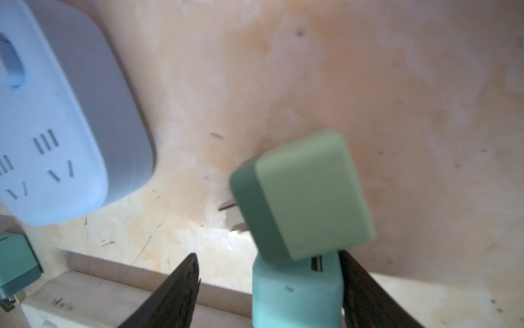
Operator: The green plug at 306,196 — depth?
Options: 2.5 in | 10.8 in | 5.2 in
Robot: 2.5 in
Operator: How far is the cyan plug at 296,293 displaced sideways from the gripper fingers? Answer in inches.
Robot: right: 0.5 in
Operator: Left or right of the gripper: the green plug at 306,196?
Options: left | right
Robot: right
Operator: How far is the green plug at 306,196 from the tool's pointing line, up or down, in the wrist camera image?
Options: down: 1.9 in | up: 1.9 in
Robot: up: 1.9 in
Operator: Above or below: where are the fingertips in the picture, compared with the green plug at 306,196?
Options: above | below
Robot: below
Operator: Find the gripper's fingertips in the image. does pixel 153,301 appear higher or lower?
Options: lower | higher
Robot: lower
